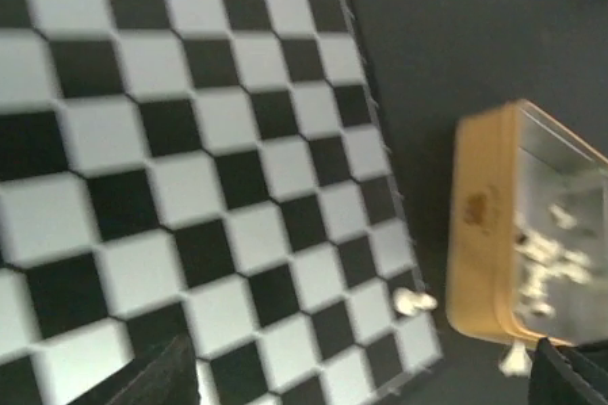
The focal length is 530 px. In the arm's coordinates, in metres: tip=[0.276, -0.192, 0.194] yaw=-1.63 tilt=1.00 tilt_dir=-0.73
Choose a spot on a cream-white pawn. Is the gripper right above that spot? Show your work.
Cream-white pawn: pixel (409, 304)
Spot straight below the gripper: (77, 351)
Error right in the image ≈ 0.191 m
Error up in the image ≈ 0.027 m
Image right, in the arm's axes = (cos(yaw), sin(yaw)) = (cos(-1.63), sin(-1.63)) = (-0.059, -0.998)
Image up, in the arm's axes = (-sin(yaw), cos(yaw)) = (0.998, -0.059)
Move = error right × image right + error up × image up = 0.191 × (-0.059, -0.998) + 0.027 × (0.998, -0.059) = (0.016, -0.192) m
New position = tip + move = (0.276, -0.192) + (0.016, -0.192) = (0.292, -0.384) m
Length of the move = √(0.016² + (-0.192)²) = 0.193 m
Lined up (within 0.02 m)? 0.193 ≥ 0.02, so no
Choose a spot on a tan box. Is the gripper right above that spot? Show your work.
Tan box: pixel (509, 182)
Spot straight below the gripper: (77, 351)
Error right in the image ≈ 0.263 m
Error up in the image ≈ 0.117 m
Image right, in the arm's axes = (cos(yaw), sin(yaw)) = (cos(-1.63), sin(-1.63)) = (-0.059, -0.998)
Image up, in the arm's axes = (-sin(yaw), cos(yaw)) = (0.998, -0.059)
Move = error right × image right + error up × image up = 0.263 × (-0.059, -0.998) + 0.117 × (0.998, -0.059) = (0.101, -0.269) m
New position = tip + move = (0.276, -0.192) + (0.101, -0.269) = (0.377, -0.461) m
Length of the move = √(0.101² + (-0.269)²) = 0.287 m
Lined up (within 0.02 m)? 0.287 ≥ 0.02, so no
